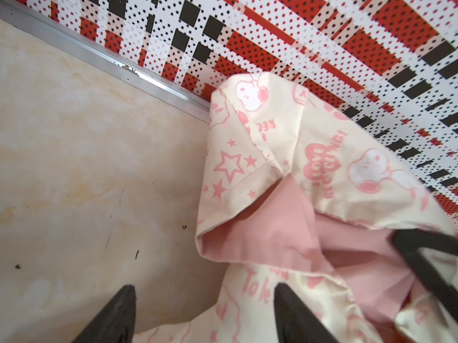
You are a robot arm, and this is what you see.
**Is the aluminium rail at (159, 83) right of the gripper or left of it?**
left

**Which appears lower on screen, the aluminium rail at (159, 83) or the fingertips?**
the fingertips

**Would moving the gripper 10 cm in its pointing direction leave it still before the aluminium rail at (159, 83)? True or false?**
true

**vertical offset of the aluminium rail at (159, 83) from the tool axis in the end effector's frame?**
5.8 cm up

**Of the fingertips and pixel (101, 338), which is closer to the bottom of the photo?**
pixel (101, 338)

